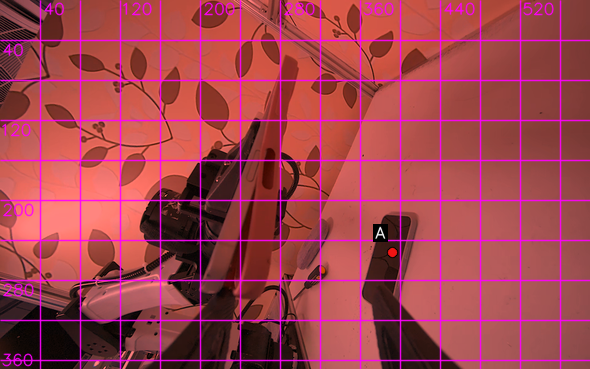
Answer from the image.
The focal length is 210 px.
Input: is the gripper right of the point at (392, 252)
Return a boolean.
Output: false
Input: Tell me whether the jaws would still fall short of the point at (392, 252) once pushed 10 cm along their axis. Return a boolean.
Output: true
